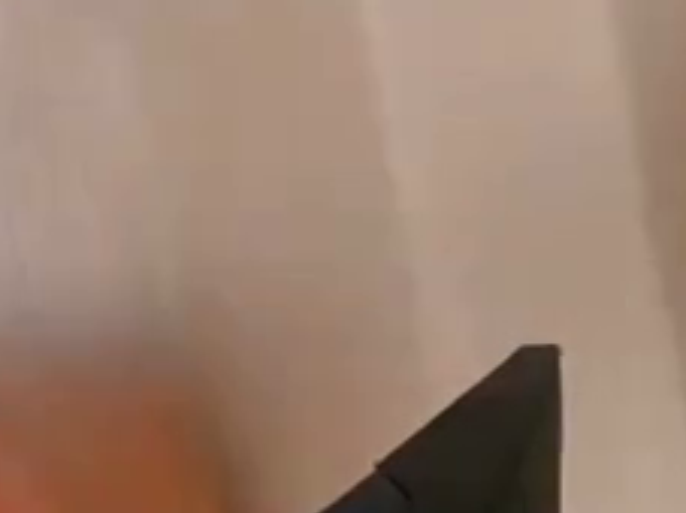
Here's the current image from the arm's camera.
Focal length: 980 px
> Where along the depth axis is the spot at pixel (512, 185), counting from the camera? I need it in centimeters.
17.7cm
> I'd like the distance from the camera to the spot at pixel (596, 357). I need it in centimeters.
17.6cm
> Of the spot at pixel (675, 101) and the spot at pixel (309, 309), which one is farther from the camera?
the spot at pixel (309, 309)
